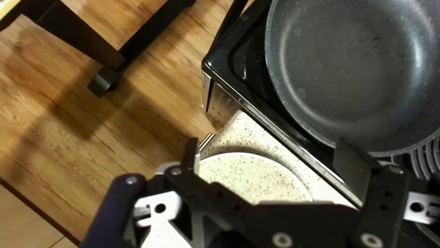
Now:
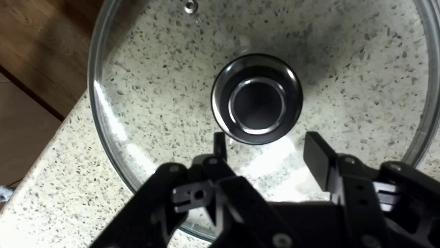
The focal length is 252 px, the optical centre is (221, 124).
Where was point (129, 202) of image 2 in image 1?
on the gripper
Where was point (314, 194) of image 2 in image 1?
out of view
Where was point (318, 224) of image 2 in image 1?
on the gripper
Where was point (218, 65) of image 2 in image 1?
hidden
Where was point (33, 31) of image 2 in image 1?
[19, 128]
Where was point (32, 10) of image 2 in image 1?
[22, 110]
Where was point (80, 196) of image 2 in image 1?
out of view
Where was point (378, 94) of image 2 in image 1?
hidden
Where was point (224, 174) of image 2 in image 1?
on the gripper
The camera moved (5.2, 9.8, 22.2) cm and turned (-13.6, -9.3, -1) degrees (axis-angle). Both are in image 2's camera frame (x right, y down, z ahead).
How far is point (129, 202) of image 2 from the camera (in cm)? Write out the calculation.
In image 1: it moves with the camera, so can't triangulate
Depth: about 9.4 cm
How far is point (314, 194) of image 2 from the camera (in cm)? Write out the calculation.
In image 1: out of view, so can't triangulate
Depth: about 21.5 cm
